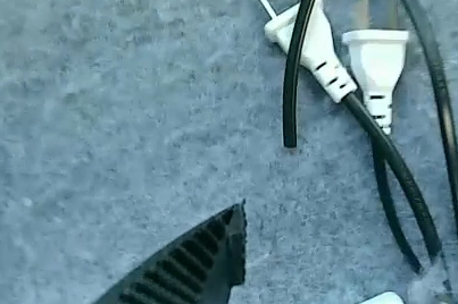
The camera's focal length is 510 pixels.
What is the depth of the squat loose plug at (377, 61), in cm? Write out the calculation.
True size: about 1.9 cm
Edges: (350, 56), (402, 67)
Size in pixels = sqrt((402 - 350)^2 + (67 - 56)^2) = 53 px
Depth = focal length * true size / size in pixels = 510 * 1.9 / 53 = 18.3 cm
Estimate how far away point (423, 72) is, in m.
0.186
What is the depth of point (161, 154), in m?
0.203
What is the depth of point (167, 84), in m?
0.202
